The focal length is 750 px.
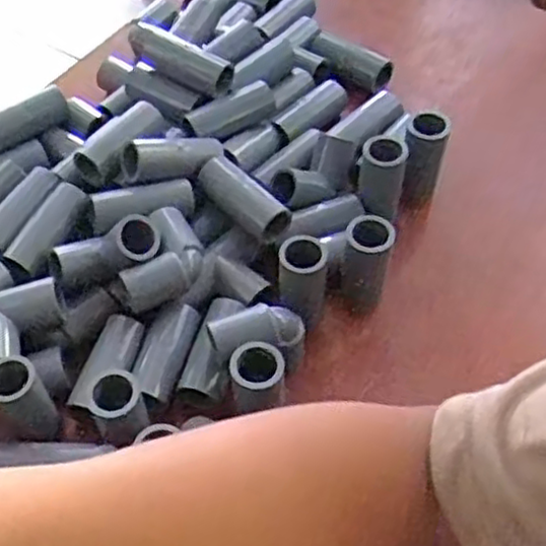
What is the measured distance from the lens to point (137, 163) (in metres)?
0.50

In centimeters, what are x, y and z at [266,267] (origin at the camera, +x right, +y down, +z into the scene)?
(-0.5, -0.4, 51.2)

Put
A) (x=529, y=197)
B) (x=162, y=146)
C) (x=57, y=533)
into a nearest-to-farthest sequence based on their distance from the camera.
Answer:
(x=57, y=533) → (x=162, y=146) → (x=529, y=197)

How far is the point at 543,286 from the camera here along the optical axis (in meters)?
0.55

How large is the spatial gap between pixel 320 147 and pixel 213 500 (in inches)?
13.97

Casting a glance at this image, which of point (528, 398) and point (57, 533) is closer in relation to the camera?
point (57, 533)

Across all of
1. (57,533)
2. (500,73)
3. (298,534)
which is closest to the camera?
(57,533)

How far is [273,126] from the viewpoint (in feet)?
1.91

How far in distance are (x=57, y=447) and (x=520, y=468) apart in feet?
0.87

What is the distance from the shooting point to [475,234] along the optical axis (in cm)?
55.6

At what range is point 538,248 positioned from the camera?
22.05 inches

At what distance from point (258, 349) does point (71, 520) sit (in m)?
0.20

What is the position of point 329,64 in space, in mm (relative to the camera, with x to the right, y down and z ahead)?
(47, -179, 648)

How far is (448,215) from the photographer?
0.55m

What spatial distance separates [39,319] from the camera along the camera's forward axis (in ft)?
1.49

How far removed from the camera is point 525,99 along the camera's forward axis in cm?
74.4

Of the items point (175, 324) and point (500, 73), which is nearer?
point (175, 324)

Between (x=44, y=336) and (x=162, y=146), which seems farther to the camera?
(x=162, y=146)

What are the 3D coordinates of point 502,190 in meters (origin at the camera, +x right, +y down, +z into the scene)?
(0.173, -0.063, 0.587)

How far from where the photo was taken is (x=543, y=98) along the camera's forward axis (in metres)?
0.73

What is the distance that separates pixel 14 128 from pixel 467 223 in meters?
0.35

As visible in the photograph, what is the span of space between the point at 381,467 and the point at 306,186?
0.909 ft

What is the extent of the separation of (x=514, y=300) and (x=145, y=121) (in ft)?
0.97
